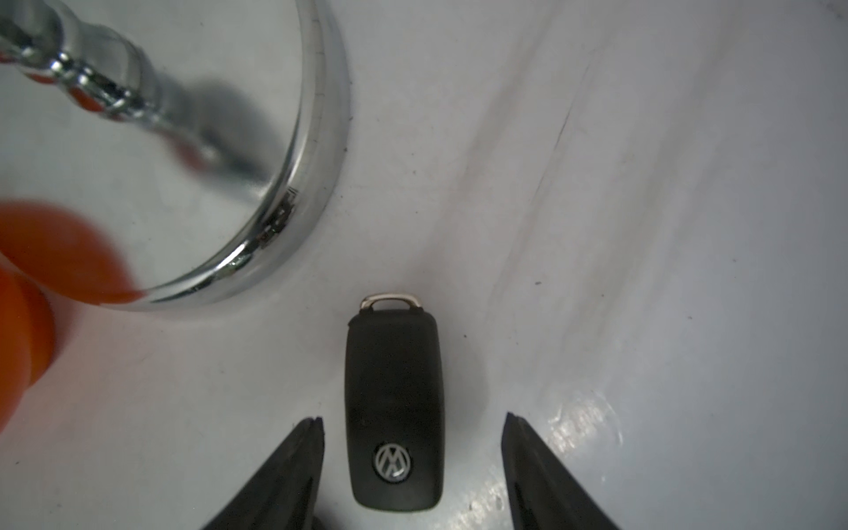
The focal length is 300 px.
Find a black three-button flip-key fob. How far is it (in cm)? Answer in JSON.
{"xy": [393, 363], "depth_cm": 10.0}
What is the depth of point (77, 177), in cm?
10.3
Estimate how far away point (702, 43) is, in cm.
10.6
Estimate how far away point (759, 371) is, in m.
0.10
